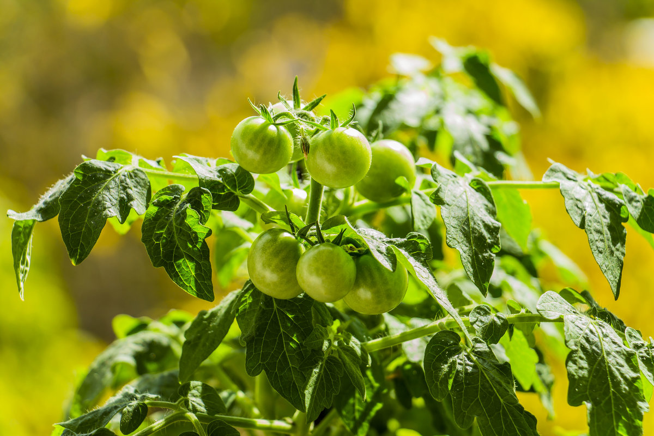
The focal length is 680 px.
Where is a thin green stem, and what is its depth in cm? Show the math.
Position in the image: (444, 327)
Edges: (363, 343), (559, 319)
Size in the image = sqrt((559 - 363)**2 + (343 - 319)**2) = 197 px
Actual size ~ 7.9 cm
Depth = focal length * actual size / size in the image = 680 * 7.9 / 197 = 27.3 cm
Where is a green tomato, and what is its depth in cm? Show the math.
Position in the image: (275, 263)
Edges: (271, 229), (278, 297)
Size in the image = sqrt((278 - 271)**2 + (297 - 229)**2) = 68 px
Actual size ~ 2.5 cm
Depth = focal length * actual size / size in the image = 680 * 2.5 / 68 = 25.0 cm
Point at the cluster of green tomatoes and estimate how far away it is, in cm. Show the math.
Position in the image: (331, 171)
Edges: (297, 102), (352, 308)
Size in the image = sqrt((352 - 297)**2 + (308 - 102)**2) = 213 px
Actual size ~ 7.8 cm
Depth = focal length * actual size / size in the image = 680 * 7.8 / 213 = 24.9 cm
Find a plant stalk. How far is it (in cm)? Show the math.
Position in the image: (314, 202)
Edges: (311, 222), (317, 182)
Size in the image = sqrt((317 - 311)**2 + (222 - 182)**2) = 40 px
Actual size ~ 1.6 cm
Depth = focal length * actual size / size in the image = 680 * 1.6 / 40 = 27.2 cm
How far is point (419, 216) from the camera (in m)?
0.30
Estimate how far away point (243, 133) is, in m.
0.25
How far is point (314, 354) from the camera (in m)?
0.26
